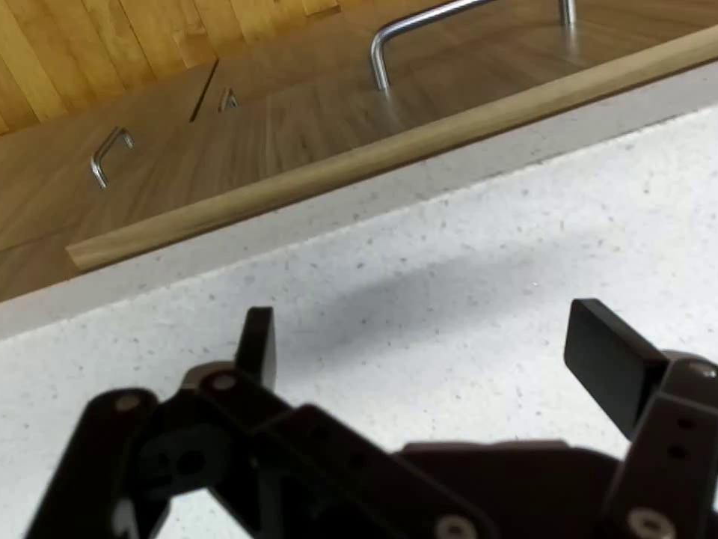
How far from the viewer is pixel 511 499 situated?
0.280 ft

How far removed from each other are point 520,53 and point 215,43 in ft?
2.581

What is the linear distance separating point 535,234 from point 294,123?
143 millimetres

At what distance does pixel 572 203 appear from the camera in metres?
0.210

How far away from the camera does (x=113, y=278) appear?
0.221 m

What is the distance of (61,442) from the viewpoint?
0.775 feet

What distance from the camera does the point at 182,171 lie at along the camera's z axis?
279mm

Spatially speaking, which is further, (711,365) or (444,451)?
(711,365)

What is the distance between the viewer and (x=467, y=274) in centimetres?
22.0

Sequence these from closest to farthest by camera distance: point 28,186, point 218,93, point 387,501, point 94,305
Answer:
point 387,501 → point 94,305 → point 28,186 → point 218,93

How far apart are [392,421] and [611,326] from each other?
13.7 cm

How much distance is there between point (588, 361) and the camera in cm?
15.3

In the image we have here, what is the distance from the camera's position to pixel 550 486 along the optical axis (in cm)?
8.8

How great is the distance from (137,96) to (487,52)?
0.666 m

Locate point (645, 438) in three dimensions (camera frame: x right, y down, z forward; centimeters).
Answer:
(4.4, 2.6, 8.8)

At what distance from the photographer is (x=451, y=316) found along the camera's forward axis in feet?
0.754

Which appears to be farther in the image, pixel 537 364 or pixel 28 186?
pixel 28 186

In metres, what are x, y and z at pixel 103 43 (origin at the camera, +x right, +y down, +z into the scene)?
(-0.438, -0.389, 0.904)

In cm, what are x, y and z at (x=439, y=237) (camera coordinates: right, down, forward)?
(3.0, -1.2, 20.9)

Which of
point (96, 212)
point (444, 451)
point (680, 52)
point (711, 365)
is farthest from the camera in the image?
point (96, 212)

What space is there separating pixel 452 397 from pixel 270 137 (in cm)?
15.8

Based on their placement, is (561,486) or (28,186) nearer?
(561,486)

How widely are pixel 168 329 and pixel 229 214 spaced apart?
0.190 ft
